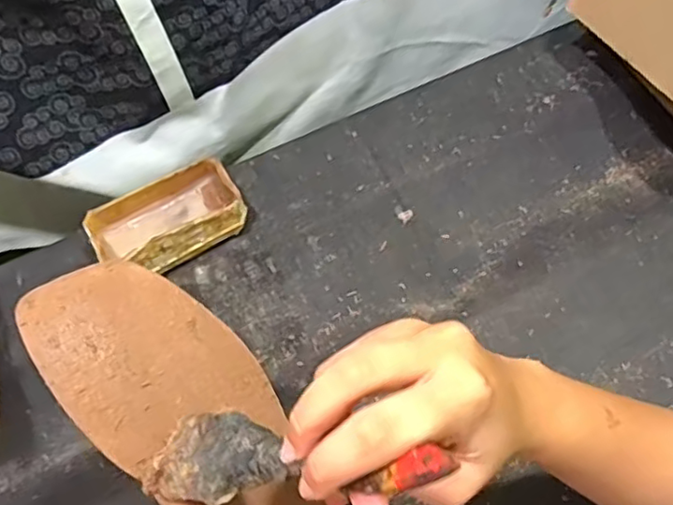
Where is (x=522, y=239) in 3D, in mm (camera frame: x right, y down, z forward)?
(174, -10, 572)

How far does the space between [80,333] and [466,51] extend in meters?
0.773

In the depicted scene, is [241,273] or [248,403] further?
[241,273]

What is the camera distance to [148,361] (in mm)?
308

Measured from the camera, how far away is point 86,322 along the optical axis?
30.1 cm

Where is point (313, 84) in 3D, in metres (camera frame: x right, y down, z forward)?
(-0.028, -0.214, 0.839)

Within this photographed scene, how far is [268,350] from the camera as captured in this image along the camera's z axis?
21.15 inches

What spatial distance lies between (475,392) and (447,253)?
0.357m

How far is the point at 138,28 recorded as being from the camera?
0.618 meters

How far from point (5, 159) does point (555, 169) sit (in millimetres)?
541

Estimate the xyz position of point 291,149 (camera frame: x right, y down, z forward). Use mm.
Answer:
(-41, -96, 611)

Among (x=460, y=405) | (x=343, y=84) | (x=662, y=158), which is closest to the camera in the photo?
(x=460, y=405)

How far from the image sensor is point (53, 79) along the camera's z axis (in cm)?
63.4

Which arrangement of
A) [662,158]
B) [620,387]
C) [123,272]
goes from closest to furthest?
[123,272]
[620,387]
[662,158]

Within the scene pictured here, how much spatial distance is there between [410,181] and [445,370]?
0.377 metres

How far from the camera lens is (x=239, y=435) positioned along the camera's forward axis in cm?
25.4

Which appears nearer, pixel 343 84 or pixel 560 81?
pixel 560 81

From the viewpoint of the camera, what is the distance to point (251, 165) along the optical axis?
0.608 m

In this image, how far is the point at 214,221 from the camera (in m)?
0.535

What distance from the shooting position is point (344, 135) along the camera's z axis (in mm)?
611

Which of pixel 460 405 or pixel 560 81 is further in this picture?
pixel 560 81

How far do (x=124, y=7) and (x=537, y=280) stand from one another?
1.455 feet

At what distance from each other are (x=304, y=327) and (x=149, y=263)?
0.459 ft
